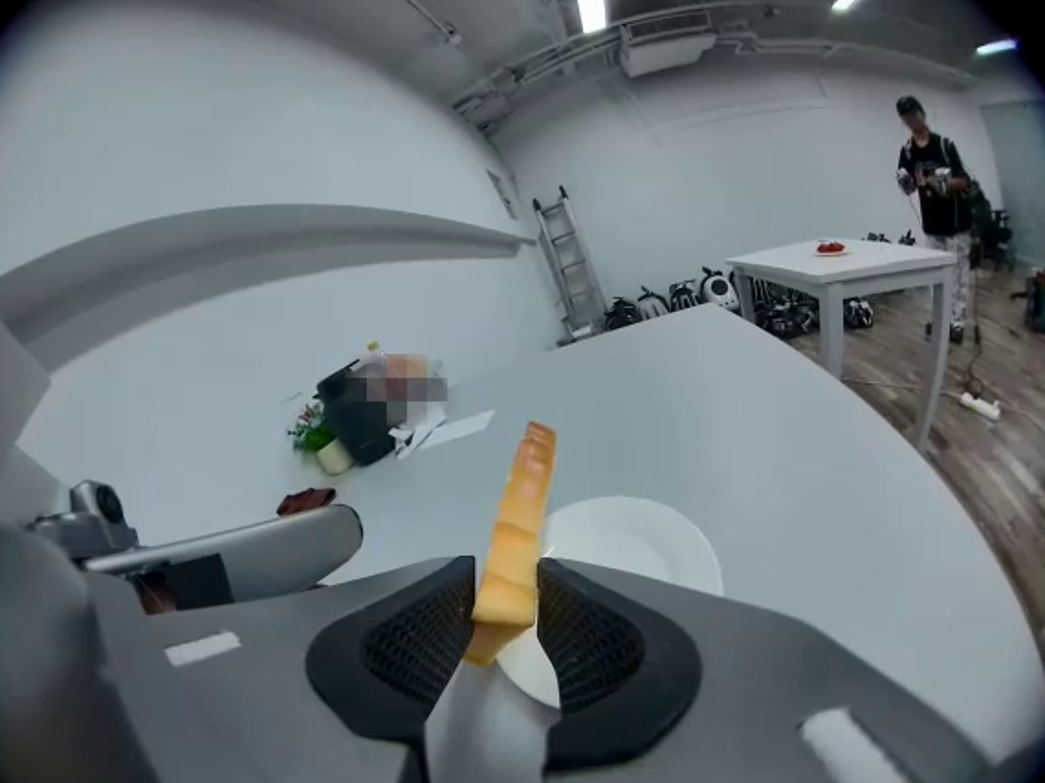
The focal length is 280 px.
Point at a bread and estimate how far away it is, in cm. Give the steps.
Location: (516, 503)
Opposite edges: (492, 539), (540, 551)
Apparent size = √((540 − 492)² + (551 − 539)²) = 49 px
Physical size ≈ 2.1 cm
Distance = focal length × physical size / apparent size = 280 × 2.1 / 49 = 12.0 cm
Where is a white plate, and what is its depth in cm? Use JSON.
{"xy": [635, 547], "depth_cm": 16.5}
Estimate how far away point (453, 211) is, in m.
1.282
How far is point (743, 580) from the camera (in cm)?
11.6
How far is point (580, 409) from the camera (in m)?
0.383
